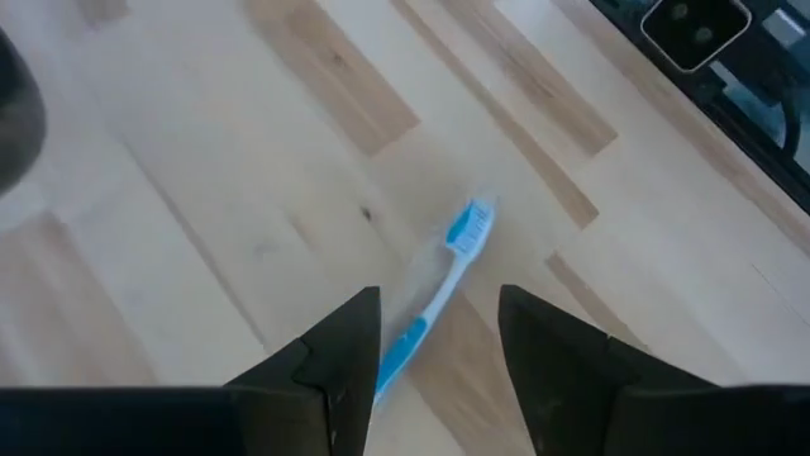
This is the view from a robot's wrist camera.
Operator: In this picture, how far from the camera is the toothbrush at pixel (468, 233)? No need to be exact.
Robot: Around 21 centimetres.
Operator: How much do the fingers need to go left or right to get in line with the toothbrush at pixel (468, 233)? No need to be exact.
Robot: Close to 2 centimetres right.
